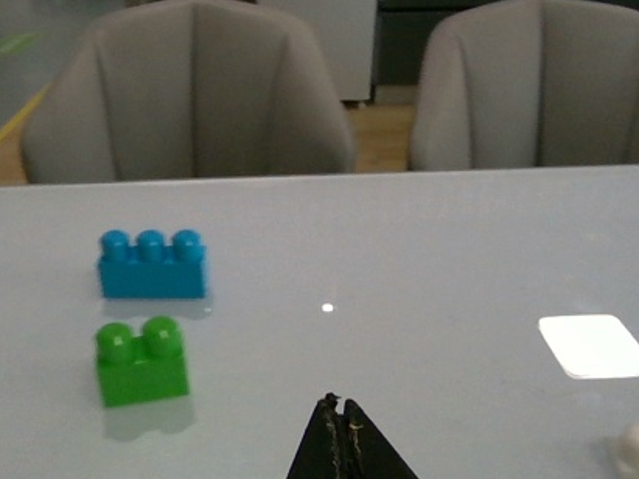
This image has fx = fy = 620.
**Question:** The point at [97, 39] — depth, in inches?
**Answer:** ~35.9 inches.

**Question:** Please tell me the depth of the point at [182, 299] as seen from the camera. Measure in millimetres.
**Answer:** ~558 millimetres.

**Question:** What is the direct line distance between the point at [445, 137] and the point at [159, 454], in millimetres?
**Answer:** ~678 millimetres.

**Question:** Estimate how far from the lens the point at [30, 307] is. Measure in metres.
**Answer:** ~0.542 metres.

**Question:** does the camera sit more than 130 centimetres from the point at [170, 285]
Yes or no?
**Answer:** No.

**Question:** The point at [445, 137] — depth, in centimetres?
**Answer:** ~94.0 centimetres.

